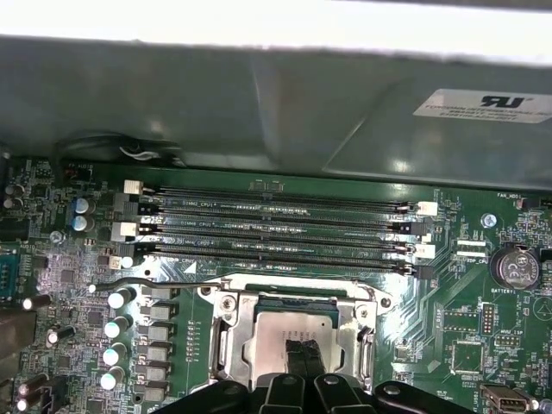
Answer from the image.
Q: How far back from the lens is the green circuit board at pixel 448,285?
A: It's about 17.8 centimetres away.
Q: what is distance of point 276,137 to the camera
A: Around 11.8 centimetres.
Q: How much distance separates the camera from point 233,155?
A: The camera is 16.2 centimetres from point 233,155.
Q: distance from the green circuit board at pixel 448,285 to point 414,400?
A: Around 9.6 centimetres.
Q: Tell me how far into the scene point 536,253 sits, measured from the camera.
A: Approximately 17.9 centimetres.
Q: Which sits in front relative to the camera, point 414,400 or point 269,358?
A: Point 414,400, by the look of it.
Q: Find the real distance, not the image one, between point 276,137 and point 273,356.
A: roughly 11.0 centimetres
Q: How far apart are point 536,253 and point 517,243 in real space, point to point?
A: Around 1.2 centimetres.
